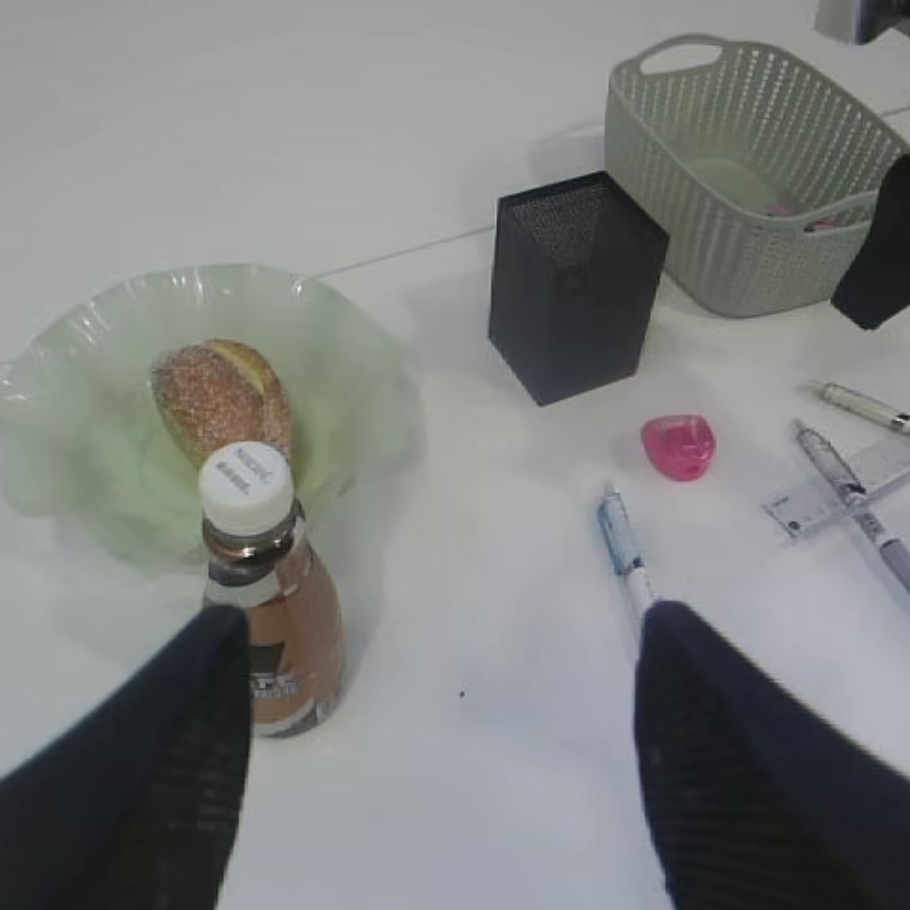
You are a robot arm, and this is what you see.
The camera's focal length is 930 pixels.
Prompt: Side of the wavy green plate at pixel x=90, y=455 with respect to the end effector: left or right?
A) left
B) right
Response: A

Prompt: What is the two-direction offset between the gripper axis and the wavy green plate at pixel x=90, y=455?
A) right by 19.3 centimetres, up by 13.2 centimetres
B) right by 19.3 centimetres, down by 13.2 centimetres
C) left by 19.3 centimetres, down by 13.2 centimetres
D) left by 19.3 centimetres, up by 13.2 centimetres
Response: C

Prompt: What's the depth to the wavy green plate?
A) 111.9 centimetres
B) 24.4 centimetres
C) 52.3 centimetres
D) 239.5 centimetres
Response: C

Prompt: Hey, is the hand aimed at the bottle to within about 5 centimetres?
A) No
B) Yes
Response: A

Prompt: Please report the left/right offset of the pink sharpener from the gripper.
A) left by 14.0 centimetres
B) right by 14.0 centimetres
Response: B

